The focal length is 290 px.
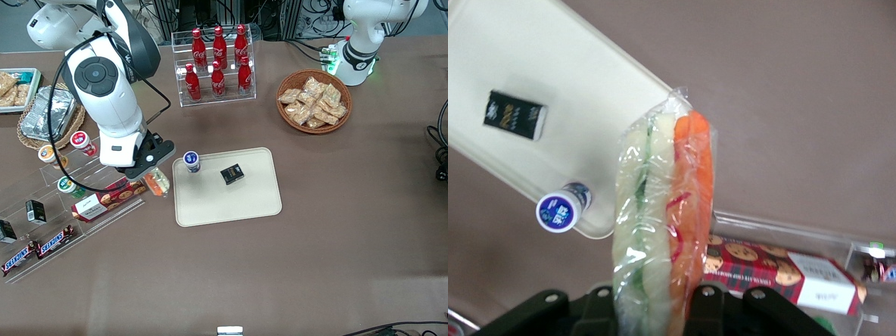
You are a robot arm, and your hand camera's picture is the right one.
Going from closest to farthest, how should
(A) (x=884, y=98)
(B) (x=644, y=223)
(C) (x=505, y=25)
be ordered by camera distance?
(B) (x=644, y=223), (C) (x=505, y=25), (A) (x=884, y=98)

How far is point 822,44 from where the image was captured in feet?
1.452

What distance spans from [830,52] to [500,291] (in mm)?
662

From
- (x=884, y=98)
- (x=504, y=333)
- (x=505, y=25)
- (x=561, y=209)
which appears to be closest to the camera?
(x=504, y=333)

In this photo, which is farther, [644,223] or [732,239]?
[732,239]

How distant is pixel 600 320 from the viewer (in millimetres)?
86

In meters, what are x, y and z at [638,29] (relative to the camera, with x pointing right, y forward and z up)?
(-0.049, 0.435, 0.208)

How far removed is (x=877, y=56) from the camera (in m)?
0.447

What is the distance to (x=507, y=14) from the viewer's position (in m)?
0.427

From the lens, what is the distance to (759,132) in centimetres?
46.2

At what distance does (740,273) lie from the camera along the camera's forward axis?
1.230ft

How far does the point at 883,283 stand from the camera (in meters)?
0.503

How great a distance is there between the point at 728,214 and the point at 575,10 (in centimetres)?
39.1

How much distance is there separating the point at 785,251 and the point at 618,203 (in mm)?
415

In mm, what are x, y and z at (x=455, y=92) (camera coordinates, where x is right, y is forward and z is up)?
(-323, 442, 112)

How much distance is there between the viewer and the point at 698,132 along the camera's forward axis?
0.126m

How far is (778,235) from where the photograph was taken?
1.595 feet

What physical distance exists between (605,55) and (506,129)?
7.04 inches

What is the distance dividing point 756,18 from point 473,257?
0.588 metres

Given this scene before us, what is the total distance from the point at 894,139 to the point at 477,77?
0.666 meters

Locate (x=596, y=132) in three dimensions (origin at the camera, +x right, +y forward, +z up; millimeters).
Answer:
(-117, 454, 56)

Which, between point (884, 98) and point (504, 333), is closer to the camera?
point (504, 333)

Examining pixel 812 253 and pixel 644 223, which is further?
pixel 812 253
